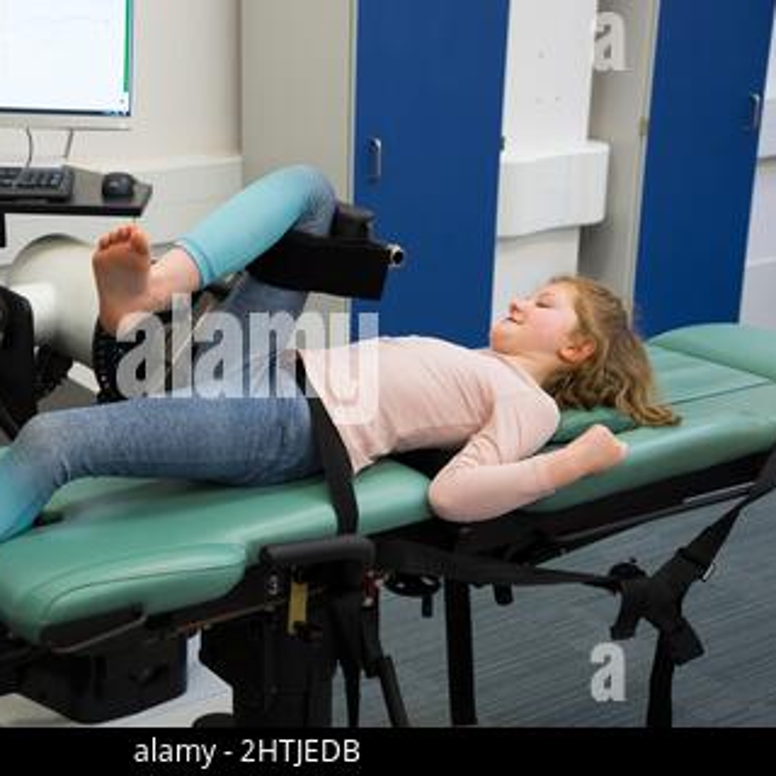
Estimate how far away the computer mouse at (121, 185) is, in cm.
216.0
